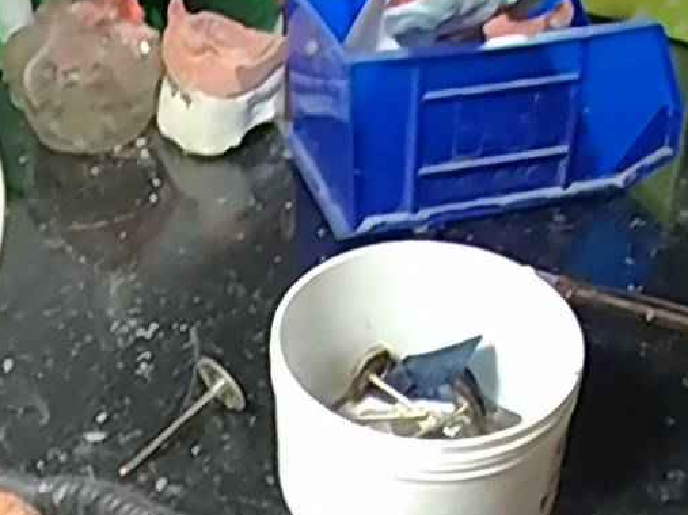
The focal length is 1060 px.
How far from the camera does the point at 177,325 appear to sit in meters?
0.427

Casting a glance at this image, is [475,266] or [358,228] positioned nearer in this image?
[475,266]

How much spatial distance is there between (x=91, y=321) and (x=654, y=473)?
22.2 cm

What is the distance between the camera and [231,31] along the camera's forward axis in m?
0.555

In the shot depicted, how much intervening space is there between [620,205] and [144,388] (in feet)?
0.796

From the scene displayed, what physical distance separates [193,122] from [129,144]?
0.042 m

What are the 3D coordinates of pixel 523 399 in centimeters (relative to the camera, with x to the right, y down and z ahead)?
(6.3, 5.0, 37.0)

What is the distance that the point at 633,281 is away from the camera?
45.4cm

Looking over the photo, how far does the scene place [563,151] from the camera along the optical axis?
1.602ft

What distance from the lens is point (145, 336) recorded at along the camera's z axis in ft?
1.384

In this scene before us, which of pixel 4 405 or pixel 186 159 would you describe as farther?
pixel 186 159

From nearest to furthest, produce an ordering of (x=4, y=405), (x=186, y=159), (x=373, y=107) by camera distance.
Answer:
1. (x=4, y=405)
2. (x=373, y=107)
3. (x=186, y=159)

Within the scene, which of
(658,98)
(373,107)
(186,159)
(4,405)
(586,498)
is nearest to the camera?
(586,498)

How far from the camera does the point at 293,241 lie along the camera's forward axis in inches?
18.80

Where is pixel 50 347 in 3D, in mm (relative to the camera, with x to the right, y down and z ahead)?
(-112, 34, 416)

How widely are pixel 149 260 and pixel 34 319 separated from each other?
0.057 metres

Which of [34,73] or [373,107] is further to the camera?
[34,73]

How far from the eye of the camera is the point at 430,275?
35.9cm

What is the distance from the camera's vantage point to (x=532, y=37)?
0.466m

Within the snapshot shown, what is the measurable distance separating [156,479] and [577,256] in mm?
215

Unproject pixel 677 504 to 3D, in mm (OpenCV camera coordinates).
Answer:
(109, 81, 344)

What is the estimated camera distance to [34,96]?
516mm

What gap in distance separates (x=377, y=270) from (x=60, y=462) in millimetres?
125
